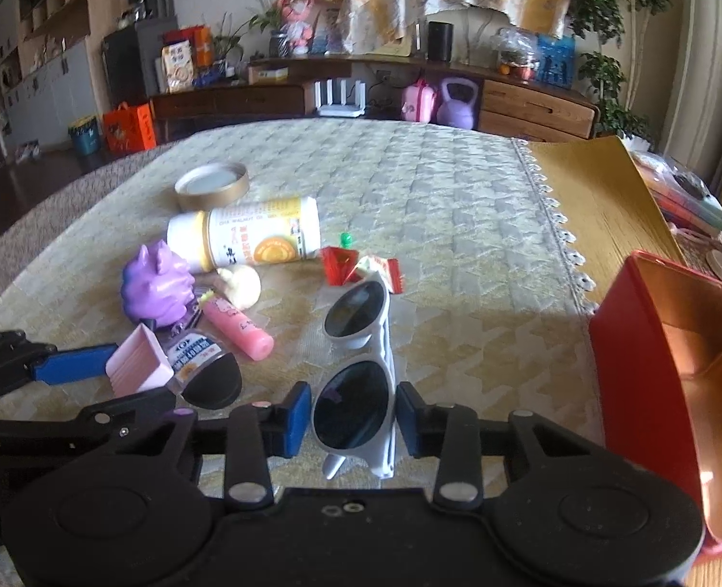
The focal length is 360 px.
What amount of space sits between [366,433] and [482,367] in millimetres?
97

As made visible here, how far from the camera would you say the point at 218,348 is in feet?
0.59

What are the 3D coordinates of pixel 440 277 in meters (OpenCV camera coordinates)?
(0.056, -0.012, 0.249)

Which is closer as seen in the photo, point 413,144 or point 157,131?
point 413,144

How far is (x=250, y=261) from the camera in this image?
235 mm

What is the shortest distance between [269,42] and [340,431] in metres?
2.21

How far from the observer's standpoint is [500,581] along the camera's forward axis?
35mm

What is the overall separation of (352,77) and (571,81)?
1116 mm

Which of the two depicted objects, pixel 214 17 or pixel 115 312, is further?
pixel 214 17

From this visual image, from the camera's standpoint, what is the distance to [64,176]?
70.69 inches

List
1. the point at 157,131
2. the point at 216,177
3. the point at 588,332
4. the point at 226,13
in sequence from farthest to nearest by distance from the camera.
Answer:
the point at 157,131 → the point at 226,13 → the point at 216,177 → the point at 588,332

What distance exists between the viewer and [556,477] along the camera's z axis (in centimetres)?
5.4

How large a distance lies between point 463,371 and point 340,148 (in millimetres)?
341

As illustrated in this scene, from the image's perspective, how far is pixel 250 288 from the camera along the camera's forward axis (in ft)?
0.70

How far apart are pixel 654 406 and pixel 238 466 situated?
0.17m

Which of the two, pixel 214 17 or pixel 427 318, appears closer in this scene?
pixel 427 318

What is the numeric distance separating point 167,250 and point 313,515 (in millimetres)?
180

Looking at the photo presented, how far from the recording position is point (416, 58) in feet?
4.80

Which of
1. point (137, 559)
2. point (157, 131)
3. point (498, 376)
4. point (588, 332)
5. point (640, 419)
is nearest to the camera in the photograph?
point (137, 559)

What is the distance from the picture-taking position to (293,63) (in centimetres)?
156.2

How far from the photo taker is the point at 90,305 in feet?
0.73

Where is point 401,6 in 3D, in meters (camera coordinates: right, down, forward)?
(0.196, -1.346, 1.270)

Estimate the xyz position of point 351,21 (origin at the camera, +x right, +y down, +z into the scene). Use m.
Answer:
(-0.039, -1.339, 1.391)
